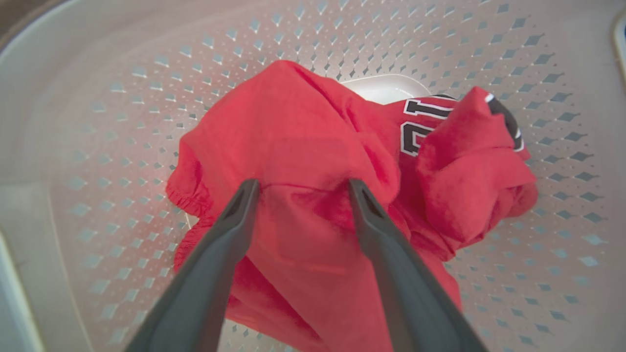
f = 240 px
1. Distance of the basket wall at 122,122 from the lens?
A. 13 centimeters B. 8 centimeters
A
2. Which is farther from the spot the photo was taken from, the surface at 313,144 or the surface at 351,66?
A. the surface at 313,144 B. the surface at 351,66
B
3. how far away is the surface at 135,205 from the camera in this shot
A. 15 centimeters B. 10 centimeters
A
